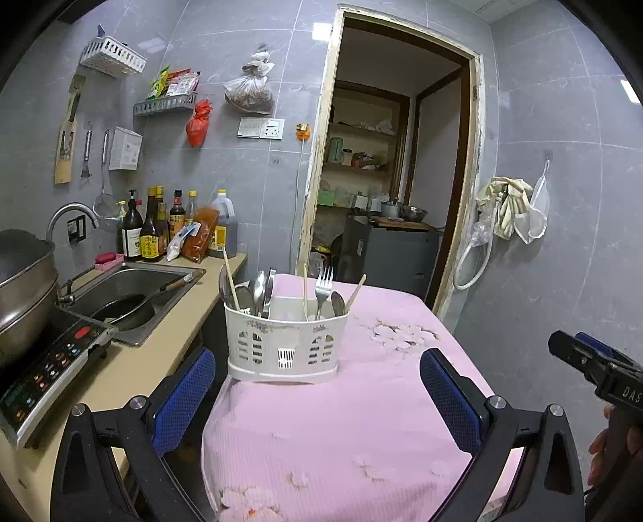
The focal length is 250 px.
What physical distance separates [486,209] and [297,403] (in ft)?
3.358

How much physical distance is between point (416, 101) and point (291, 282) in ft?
7.170

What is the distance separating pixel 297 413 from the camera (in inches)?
12.73

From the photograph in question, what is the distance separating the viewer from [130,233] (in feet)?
2.236

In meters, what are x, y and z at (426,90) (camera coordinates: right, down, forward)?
(0.915, -1.595, 1.473)

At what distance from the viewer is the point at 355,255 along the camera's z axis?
5.100 feet

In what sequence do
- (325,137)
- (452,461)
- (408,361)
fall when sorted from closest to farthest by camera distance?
(452,461)
(408,361)
(325,137)

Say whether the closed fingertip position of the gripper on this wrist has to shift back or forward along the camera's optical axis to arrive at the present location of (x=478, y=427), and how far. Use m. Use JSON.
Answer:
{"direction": "back", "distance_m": 0.074}

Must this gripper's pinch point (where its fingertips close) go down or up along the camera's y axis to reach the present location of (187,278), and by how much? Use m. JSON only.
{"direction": "up", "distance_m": 0.039}

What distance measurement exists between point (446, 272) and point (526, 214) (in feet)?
1.725

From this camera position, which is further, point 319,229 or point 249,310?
point 319,229

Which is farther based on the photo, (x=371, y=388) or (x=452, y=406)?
(x=371, y=388)

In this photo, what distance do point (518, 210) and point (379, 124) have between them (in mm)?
1697

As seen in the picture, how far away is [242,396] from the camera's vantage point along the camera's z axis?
337mm

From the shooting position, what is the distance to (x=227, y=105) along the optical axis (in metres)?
0.745

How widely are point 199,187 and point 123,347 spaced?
28.48 inches

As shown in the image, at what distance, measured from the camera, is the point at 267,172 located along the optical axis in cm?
86.6

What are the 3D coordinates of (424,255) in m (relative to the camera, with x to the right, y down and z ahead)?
(0.674, -0.151, 1.458)

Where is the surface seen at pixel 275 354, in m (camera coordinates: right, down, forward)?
(-0.063, 0.111, 0.353)

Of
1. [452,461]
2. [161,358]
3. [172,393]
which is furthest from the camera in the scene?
[161,358]

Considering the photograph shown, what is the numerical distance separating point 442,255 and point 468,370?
83.6cm

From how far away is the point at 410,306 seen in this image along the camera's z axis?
70.7cm

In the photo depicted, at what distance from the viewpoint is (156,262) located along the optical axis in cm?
75.4

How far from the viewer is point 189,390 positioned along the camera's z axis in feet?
0.266

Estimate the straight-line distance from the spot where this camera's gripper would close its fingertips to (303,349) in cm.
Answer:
23.8

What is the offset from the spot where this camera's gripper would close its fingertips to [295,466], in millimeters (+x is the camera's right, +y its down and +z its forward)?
(-26, 184, 99)

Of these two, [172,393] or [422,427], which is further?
[422,427]
